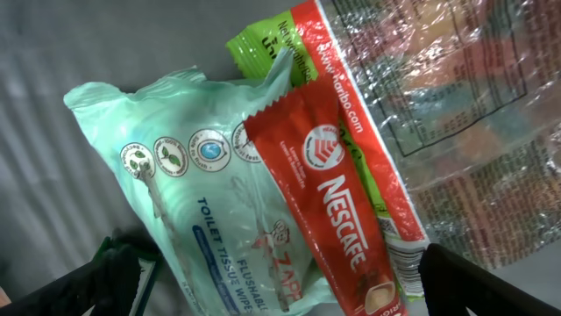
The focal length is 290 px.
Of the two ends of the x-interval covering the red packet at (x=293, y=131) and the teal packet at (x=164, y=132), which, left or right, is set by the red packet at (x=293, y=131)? right
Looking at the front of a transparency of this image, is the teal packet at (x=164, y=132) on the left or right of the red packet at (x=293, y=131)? left
